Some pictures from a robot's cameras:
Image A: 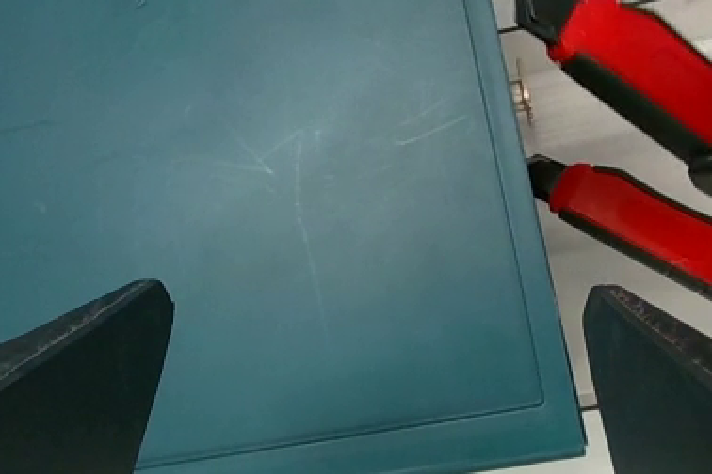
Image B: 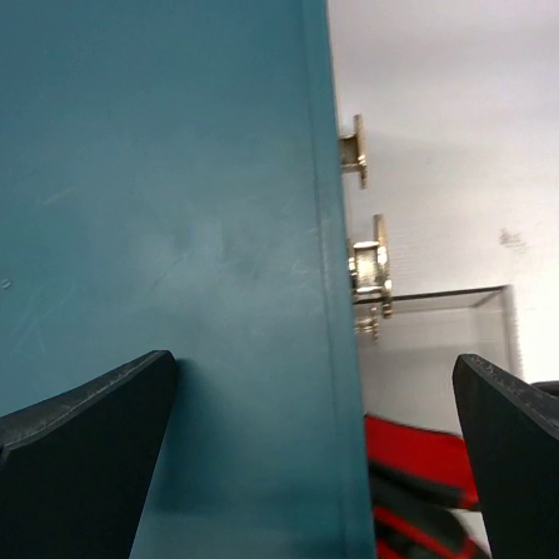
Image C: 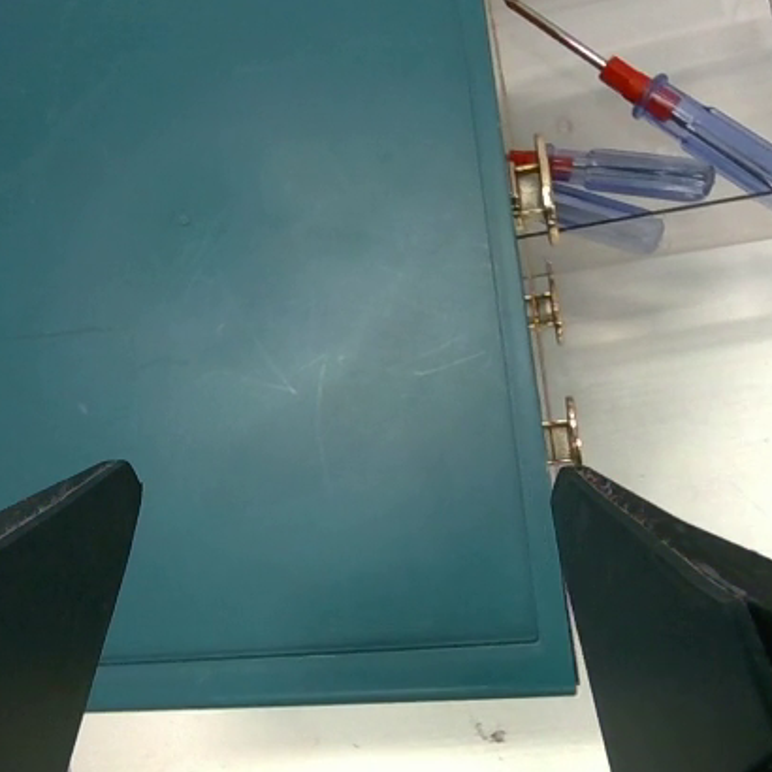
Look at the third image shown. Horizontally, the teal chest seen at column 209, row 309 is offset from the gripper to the left.
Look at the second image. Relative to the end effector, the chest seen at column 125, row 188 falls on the left.
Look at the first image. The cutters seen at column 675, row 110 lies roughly 13.9 cm from the fingertips.
